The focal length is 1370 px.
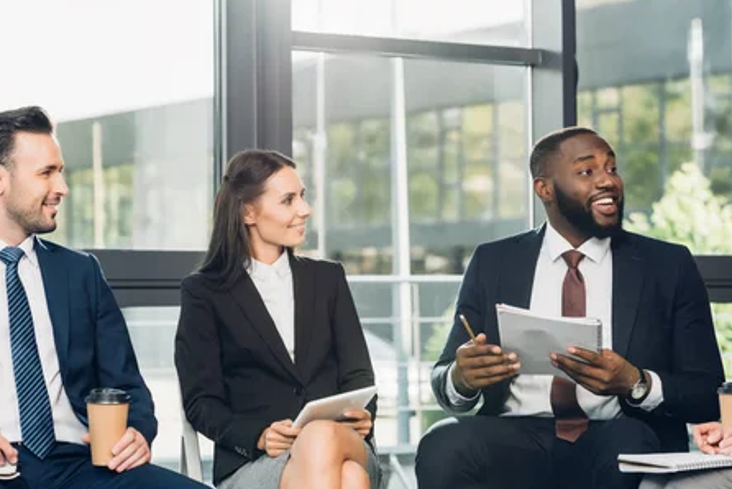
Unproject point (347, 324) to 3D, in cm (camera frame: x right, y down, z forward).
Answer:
(-4, 19, 322)

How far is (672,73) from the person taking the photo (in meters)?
4.25

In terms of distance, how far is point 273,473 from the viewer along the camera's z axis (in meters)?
2.91

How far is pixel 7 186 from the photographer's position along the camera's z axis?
2.84 m

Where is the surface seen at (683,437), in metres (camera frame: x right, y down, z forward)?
(0.73, 0.44, 3.15)

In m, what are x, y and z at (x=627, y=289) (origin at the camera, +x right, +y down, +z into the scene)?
(0.61, 0.11, 3.20)

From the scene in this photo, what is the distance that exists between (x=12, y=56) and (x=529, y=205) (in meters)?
1.55

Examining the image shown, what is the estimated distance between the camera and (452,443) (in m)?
3.01

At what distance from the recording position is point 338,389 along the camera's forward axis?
320cm

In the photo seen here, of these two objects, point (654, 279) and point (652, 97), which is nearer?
point (654, 279)

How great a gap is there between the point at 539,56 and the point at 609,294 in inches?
41.1

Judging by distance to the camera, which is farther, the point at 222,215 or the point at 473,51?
the point at 473,51

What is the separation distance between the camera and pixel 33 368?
9.25 ft

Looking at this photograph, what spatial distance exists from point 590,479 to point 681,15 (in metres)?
1.84

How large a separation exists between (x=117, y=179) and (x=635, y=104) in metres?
1.63

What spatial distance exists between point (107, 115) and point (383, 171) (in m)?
0.80

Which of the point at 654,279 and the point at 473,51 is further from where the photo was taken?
the point at 473,51

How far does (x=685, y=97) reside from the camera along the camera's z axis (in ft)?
14.1

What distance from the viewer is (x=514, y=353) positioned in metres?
2.92

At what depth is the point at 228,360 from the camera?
123 inches

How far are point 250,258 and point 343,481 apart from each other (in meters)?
0.66
